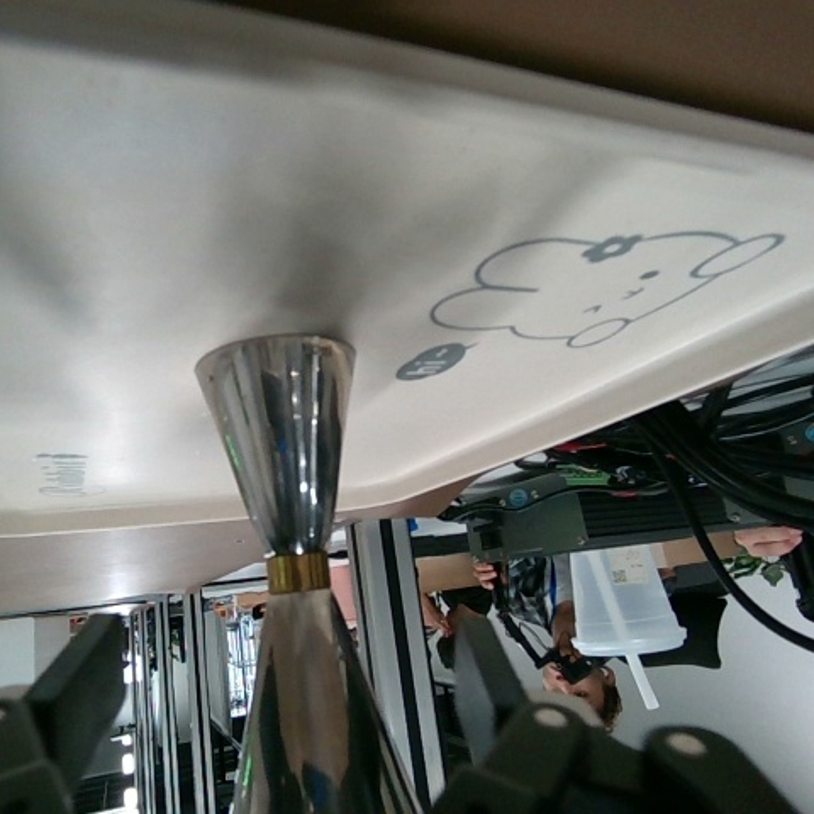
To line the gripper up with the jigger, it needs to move 0.8 cm to the right.
